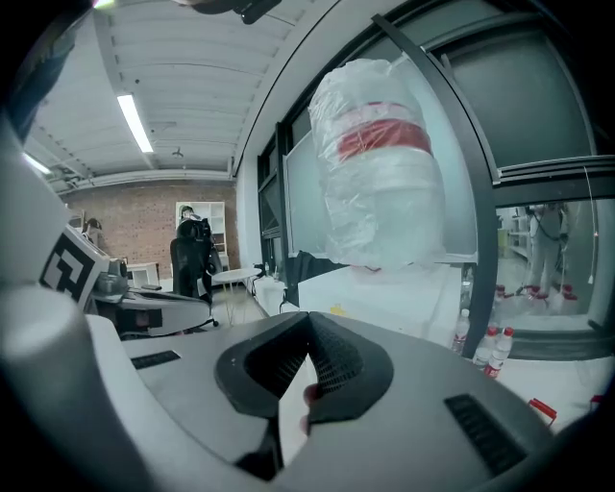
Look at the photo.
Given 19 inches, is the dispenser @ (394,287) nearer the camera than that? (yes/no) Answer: Yes
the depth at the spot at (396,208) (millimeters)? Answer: 191 millimeters
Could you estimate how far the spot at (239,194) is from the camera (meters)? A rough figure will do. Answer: 2.73 meters
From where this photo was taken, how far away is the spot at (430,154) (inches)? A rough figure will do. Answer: 8 inches
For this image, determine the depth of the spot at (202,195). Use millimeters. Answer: 2798 millimeters
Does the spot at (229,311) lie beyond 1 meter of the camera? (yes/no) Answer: Yes
